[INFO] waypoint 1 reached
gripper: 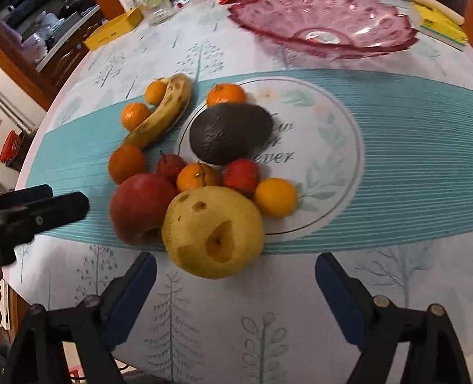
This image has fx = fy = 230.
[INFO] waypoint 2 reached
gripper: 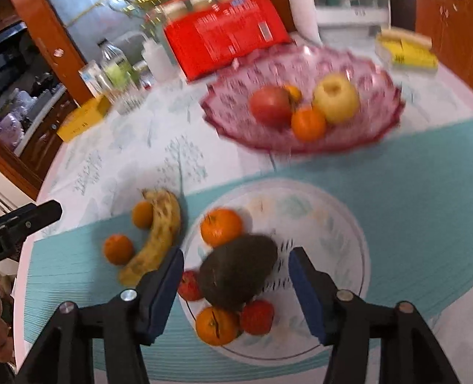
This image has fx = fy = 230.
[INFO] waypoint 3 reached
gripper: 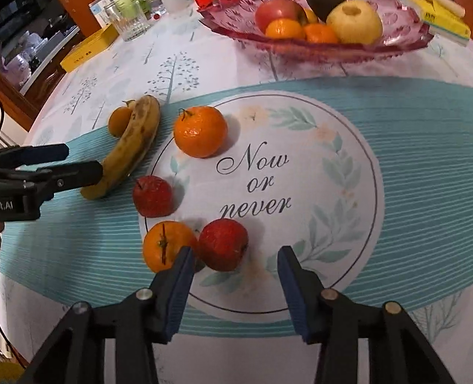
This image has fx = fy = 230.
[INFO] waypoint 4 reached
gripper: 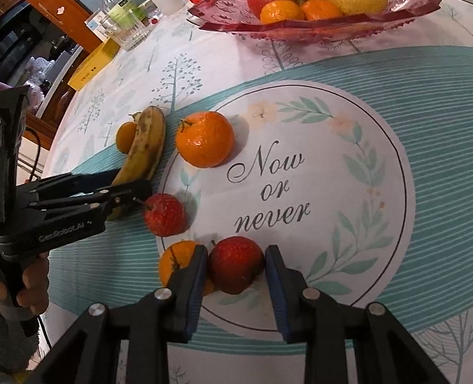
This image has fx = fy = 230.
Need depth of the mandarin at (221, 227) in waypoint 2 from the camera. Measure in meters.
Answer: 0.22 m.
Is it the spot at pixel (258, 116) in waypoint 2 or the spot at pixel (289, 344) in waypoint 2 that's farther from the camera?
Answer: The spot at pixel (258, 116) in waypoint 2.
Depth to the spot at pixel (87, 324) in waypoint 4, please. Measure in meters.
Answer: 0.05 m.
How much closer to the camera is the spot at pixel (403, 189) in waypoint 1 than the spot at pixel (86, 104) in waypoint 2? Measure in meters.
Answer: 0.38 m.
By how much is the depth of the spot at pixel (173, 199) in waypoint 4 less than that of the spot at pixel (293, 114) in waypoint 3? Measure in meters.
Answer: 0.03 m.
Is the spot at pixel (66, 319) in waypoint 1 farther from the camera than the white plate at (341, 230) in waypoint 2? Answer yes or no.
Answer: No.
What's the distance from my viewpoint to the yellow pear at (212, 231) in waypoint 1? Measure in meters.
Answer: 0.14 m.
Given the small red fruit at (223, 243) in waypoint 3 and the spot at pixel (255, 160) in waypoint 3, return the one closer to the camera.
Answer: The small red fruit at (223, 243) in waypoint 3.
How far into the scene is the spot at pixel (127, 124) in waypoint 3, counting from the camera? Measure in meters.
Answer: 0.22 m.
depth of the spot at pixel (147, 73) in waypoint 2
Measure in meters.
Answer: 0.54 m.
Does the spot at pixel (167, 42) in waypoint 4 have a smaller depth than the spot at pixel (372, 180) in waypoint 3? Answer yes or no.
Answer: No.
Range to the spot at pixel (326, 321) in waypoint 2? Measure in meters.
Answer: 0.07 m.
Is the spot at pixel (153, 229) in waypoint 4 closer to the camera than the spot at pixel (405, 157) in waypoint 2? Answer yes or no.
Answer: Yes.
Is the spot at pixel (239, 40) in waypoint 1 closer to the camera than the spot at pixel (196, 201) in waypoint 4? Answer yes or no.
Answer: No.
